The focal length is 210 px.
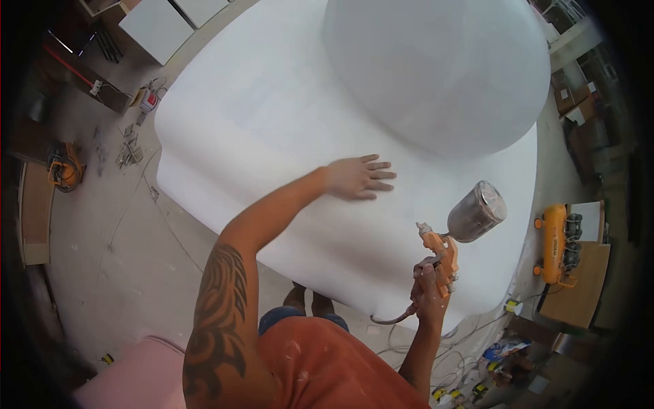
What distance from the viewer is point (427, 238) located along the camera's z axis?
1.116 ft

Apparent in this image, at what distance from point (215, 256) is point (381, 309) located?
2.263 ft

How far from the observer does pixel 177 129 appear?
0.572 meters

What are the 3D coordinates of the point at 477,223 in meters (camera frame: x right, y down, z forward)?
(0.241, 0.044, 0.260)

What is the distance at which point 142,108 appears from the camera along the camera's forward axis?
45.65 inches

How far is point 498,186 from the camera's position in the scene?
520 millimetres

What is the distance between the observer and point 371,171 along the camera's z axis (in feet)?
1.681

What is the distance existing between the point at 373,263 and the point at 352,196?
236mm

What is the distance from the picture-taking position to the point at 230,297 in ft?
0.698

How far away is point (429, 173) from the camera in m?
0.535

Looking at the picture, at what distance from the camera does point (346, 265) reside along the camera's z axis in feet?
2.016

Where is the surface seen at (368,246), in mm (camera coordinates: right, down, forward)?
(125, 141, 564)

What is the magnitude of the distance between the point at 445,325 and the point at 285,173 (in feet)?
3.194

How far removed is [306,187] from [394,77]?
15.34 inches

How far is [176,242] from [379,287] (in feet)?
4.660

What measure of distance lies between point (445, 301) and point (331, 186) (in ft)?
1.135

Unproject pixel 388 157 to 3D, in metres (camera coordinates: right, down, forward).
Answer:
(0.175, -0.105, 0.546)

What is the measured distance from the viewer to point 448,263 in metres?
0.285
